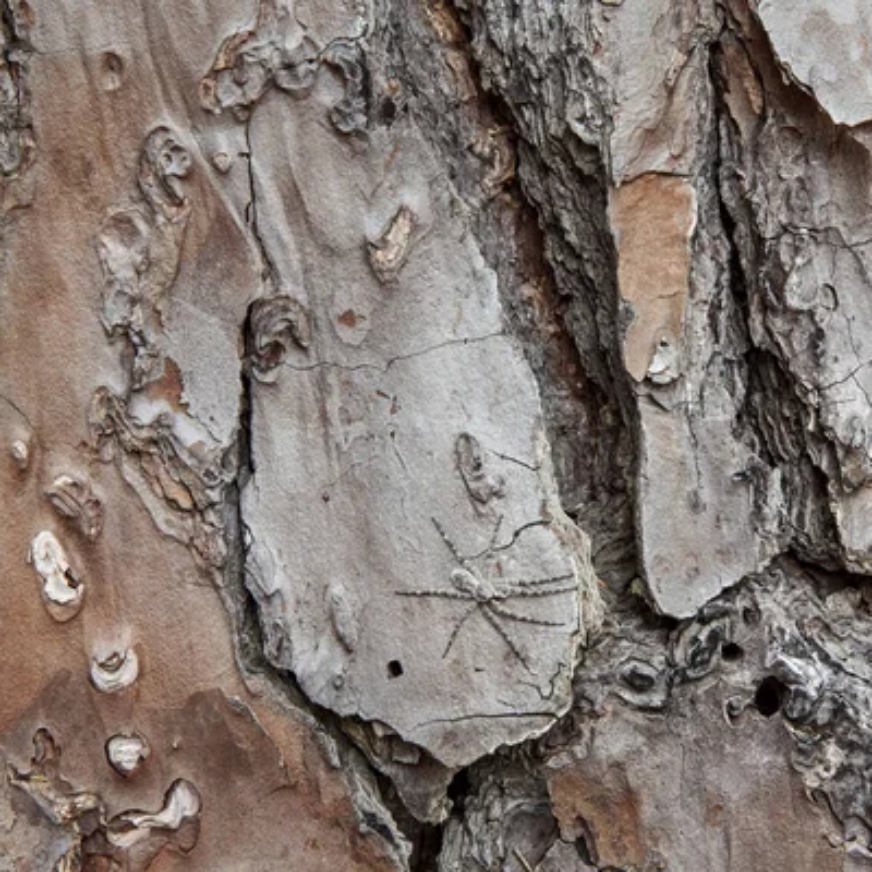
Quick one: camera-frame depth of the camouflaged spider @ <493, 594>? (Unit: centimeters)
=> 32.8 centimeters
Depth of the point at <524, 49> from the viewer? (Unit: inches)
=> 13.0 inches
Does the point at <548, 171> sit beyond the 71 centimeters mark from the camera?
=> no
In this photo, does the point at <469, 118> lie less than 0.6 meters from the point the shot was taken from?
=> yes
